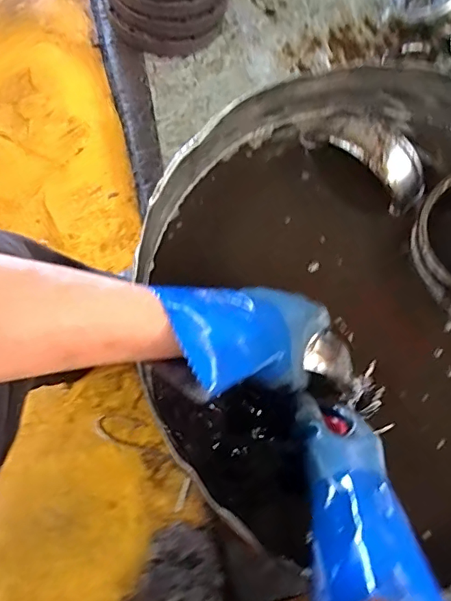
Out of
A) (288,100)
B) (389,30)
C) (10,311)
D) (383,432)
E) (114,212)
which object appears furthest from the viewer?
(389,30)

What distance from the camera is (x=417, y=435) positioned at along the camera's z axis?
0.525 m

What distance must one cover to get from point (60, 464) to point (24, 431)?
8.2cm

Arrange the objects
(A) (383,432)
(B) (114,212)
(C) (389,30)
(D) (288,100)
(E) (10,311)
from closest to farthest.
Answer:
1. (E) (10,311)
2. (A) (383,432)
3. (D) (288,100)
4. (B) (114,212)
5. (C) (389,30)

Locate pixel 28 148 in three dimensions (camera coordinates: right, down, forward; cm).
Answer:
(-39.3, -30.4, 101.3)

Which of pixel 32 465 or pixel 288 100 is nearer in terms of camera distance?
pixel 288 100

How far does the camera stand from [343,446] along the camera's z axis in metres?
0.421

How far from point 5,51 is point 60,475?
853 mm

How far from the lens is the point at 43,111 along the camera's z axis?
1032 millimetres

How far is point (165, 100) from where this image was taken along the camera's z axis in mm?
1007

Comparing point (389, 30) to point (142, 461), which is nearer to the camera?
point (142, 461)

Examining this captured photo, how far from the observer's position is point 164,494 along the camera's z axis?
2.685ft

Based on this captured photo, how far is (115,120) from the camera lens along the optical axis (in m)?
1.017

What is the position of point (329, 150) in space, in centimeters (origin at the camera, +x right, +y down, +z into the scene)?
(13.2, -18.9, 63.5)

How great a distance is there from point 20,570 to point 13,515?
82 mm

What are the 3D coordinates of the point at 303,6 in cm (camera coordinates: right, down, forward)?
(17.2, -64.8, 110.9)

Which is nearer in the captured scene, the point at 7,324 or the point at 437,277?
the point at 7,324

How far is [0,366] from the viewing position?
0.348 meters

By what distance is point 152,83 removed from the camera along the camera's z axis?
101.7cm

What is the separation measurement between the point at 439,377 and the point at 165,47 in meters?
0.844

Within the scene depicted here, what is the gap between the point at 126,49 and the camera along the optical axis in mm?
1053

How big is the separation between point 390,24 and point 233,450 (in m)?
1.033

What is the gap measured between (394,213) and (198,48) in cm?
66.5
